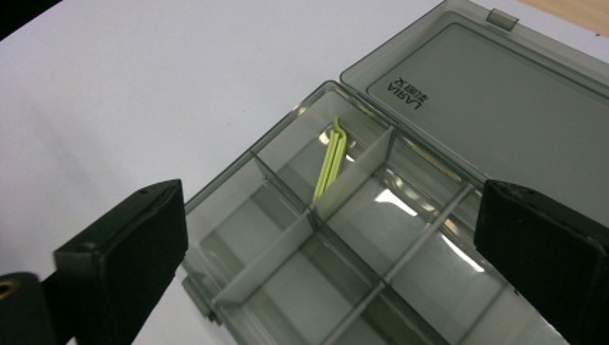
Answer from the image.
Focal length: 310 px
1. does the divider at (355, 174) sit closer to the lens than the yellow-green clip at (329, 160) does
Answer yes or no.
Yes.
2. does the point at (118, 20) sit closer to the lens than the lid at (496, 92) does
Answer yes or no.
No.
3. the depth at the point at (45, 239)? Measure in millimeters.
It's 214 mm away.
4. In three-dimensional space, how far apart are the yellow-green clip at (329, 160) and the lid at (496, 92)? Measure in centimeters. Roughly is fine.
Around 12 cm.
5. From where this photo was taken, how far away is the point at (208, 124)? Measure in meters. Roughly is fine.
About 0.24 m from the camera.
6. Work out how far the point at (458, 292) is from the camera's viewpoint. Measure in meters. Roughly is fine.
Its depth is about 0.17 m.
